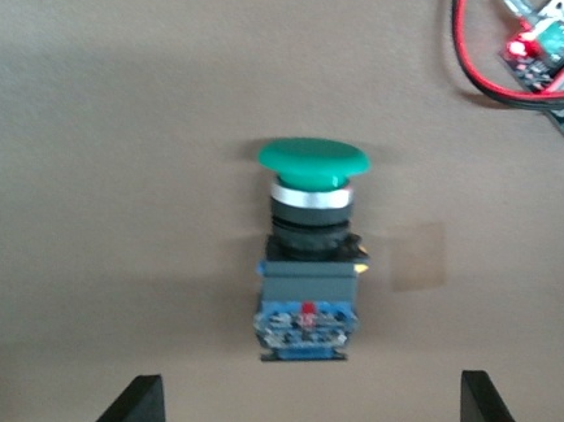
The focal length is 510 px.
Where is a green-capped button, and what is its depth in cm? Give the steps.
Location: (312, 165)
Edges: (263, 164), (368, 164)
Span in the image = 368 − 263 = 105 px
True span ≈ 3.6 cm
Depth = focal length × true span / span in the image = 510 × 3.6 / 105 = 17.5 cm
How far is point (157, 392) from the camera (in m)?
0.147
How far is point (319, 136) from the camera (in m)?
0.192
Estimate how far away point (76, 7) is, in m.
0.170
